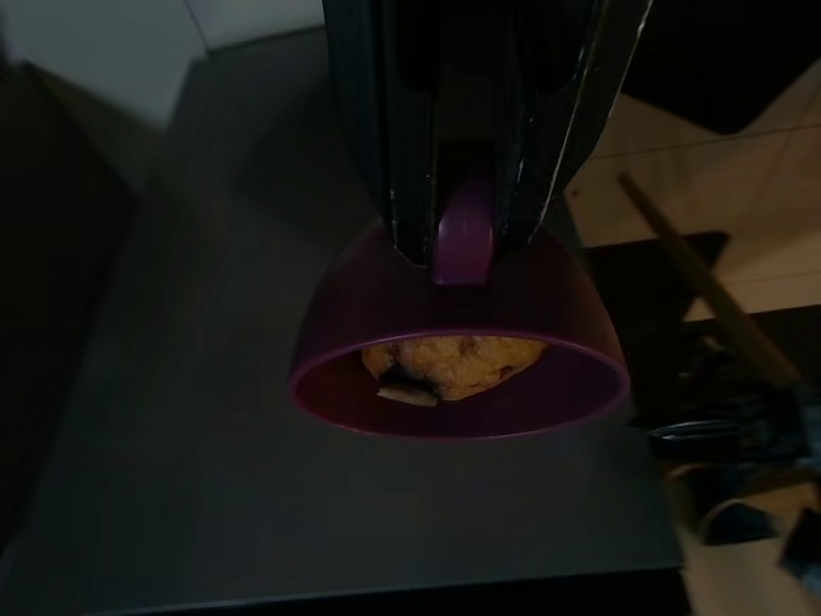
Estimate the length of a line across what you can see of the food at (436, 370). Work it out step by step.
Physical size ≈ 5.1 cm
Edge pixels: (368, 370), (522, 370)
Size in pixels = 522 - 368 = 154 px
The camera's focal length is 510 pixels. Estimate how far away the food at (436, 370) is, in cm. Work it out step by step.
Distance from the camera = focal length × physical size / size in pixels = 510 × 5.1 / 154 = 16.9 cm
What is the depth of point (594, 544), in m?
0.378
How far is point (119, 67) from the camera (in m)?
0.879
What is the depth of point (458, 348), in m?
0.156
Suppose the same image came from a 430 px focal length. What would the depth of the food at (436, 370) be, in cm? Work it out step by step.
Distance from the camera = focal length × physical size / size in pixels = 430 × 5.1 / 154 = 14.2 cm
